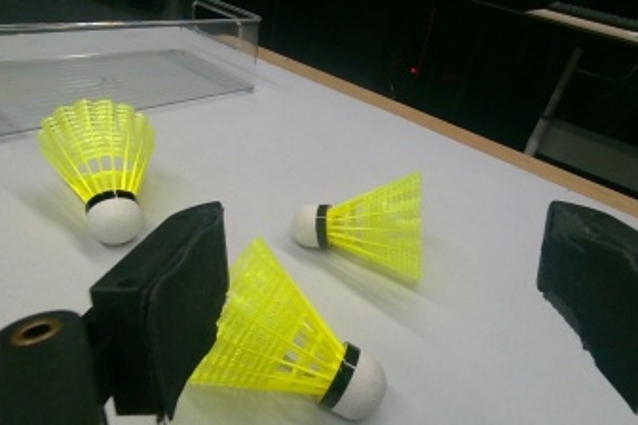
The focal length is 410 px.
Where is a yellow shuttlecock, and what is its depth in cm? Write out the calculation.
Pixel: (97, 135)
Edge pixels: (72, 186), (153, 137)
Size in pixels = √((153 - 72)² + (186 - 137)²) = 95 px
Actual size ≈ 5.6 cm
Depth = focal length · actual size / size in pixels = 410 · 5.6 / 95 = 24.2 cm
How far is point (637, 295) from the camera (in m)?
0.067
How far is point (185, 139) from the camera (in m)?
0.345
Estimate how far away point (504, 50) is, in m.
1.519
